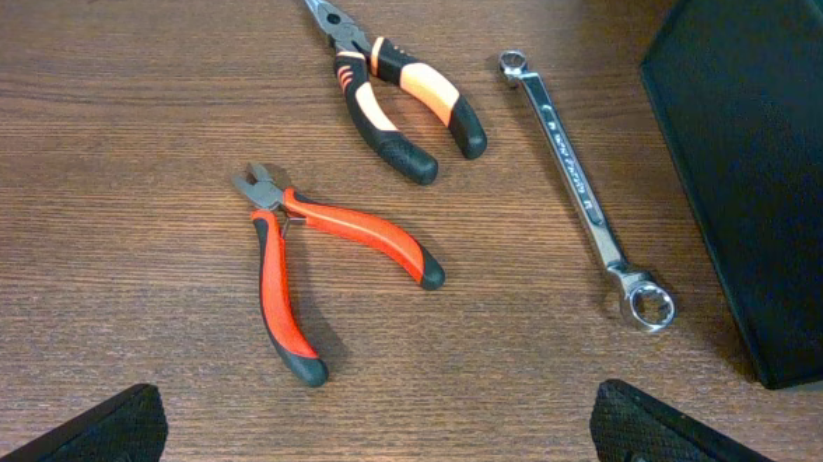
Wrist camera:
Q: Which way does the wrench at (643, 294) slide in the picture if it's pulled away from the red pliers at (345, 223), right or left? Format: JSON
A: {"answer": "right"}
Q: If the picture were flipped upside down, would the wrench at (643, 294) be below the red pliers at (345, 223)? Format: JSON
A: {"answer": "no"}
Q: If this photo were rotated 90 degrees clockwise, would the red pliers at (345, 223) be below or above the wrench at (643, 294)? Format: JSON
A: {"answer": "above"}
